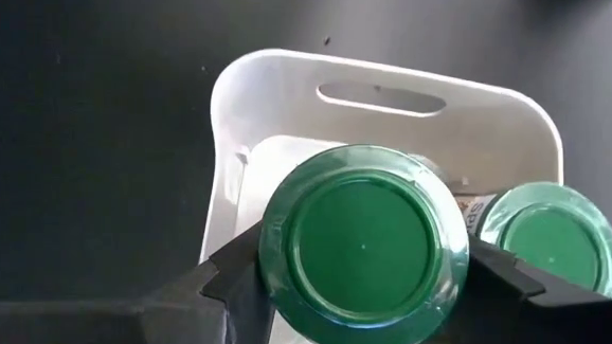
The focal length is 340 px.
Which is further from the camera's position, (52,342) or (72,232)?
(72,232)

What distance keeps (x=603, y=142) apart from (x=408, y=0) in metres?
0.17

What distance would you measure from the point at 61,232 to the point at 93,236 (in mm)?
16

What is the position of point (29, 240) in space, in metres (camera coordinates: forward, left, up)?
(0.182, 0.143, -0.036)

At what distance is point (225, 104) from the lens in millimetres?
132

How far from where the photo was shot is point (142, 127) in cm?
20.0

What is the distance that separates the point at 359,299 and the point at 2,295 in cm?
19.5

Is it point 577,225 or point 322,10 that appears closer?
point 577,225

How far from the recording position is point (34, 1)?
210 millimetres

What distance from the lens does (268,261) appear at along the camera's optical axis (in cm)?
7.6

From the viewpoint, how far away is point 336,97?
0.704 ft

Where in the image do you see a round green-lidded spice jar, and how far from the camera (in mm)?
[362, 247], 72 mm

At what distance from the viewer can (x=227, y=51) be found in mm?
214

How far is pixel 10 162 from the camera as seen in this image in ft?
0.62

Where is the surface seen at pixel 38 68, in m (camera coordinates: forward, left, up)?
(0.201, 0.154, 0.060)

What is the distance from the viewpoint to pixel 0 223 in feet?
0.60

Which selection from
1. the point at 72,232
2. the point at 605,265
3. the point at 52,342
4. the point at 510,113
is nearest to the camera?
the point at 52,342

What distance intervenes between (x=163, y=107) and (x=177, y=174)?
4.1 cm
